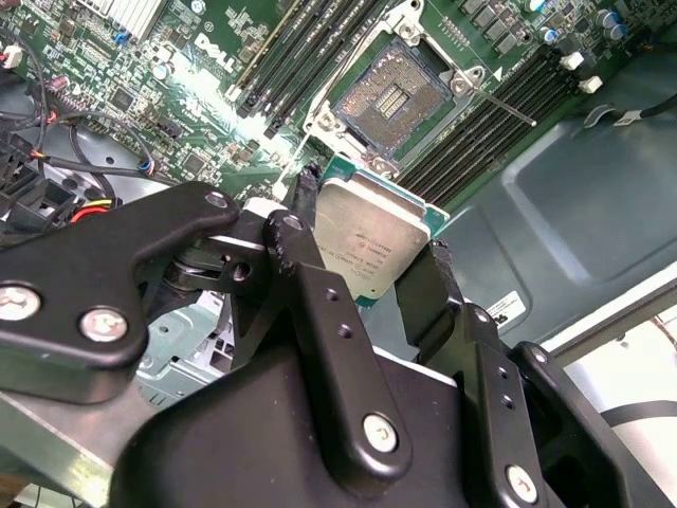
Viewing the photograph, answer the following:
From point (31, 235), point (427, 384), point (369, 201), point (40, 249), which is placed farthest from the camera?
point (31, 235)

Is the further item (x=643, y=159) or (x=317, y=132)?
(x=317, y=132)

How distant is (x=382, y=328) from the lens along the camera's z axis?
0.981 feet

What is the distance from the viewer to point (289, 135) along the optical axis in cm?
28.0

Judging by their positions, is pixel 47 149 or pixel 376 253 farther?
pixel 47 149

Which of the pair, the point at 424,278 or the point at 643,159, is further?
the point at 643,159

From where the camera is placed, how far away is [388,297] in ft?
1.045

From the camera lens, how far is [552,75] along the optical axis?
0.835ft

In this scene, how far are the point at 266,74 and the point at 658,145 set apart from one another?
0.217 meters

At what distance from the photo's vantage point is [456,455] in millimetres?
76

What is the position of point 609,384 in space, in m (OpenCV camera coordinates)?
(0.222, 0.108, 0.337)

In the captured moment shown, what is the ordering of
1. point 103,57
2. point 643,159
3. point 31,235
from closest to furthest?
1. point 643,159
2. point 31,235
3. point 103,57

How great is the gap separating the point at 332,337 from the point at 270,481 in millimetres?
26

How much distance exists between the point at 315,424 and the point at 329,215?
8.6 centimetres

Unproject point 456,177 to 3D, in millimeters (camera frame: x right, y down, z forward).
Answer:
(83, -52, 291)

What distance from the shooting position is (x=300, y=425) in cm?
6.5

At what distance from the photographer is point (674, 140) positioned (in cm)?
20.1

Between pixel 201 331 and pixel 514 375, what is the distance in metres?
0.216

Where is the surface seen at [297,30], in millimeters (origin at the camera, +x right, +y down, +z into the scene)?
(-23, -129, 242)

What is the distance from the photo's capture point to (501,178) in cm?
29.0

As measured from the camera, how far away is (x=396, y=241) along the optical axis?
148mm

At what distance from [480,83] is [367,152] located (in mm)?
82

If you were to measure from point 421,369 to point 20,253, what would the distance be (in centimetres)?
7.8
